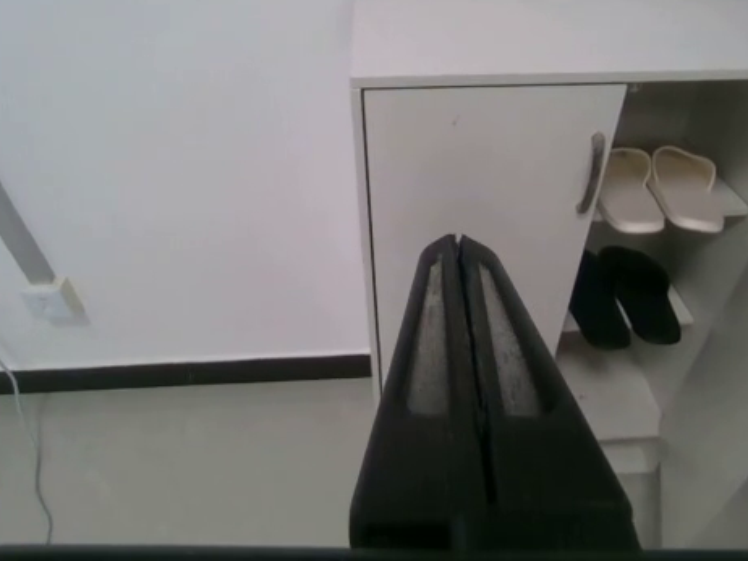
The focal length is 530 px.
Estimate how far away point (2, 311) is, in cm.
99.5
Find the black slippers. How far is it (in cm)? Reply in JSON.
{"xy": [622, 295], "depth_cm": 86.4}
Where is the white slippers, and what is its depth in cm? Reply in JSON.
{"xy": [667, 185], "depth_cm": 69.9}
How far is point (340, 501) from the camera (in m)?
0.99
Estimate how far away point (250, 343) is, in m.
1.10
